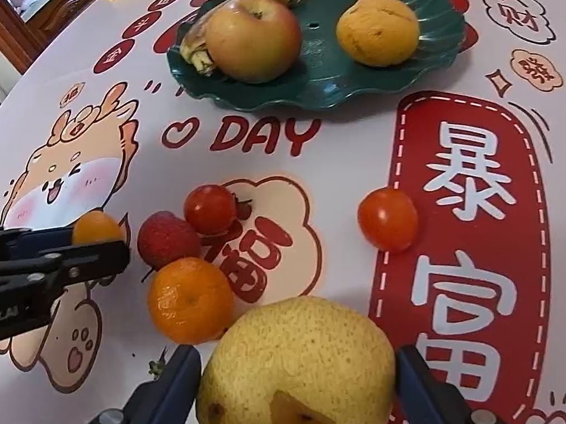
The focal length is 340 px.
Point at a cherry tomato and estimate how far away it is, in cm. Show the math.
Location: (386, 213)
Edge pixels: (378, 189), (399, 251)
Span in pixels = √((399 - 378)² + (251 - 189)²) = 65 px
True span ≈ 3.0 cm
Distance = focal length × true span / span in pixels = 340 × 3.0 / 65 = 15.7 cm
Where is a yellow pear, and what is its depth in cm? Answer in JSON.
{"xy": [296, 392], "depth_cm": 9.4}
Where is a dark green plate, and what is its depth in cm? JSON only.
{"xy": [324, 77], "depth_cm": 21.2}
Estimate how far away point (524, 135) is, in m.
0.17
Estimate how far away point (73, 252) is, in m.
0.14
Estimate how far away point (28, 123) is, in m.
0.31
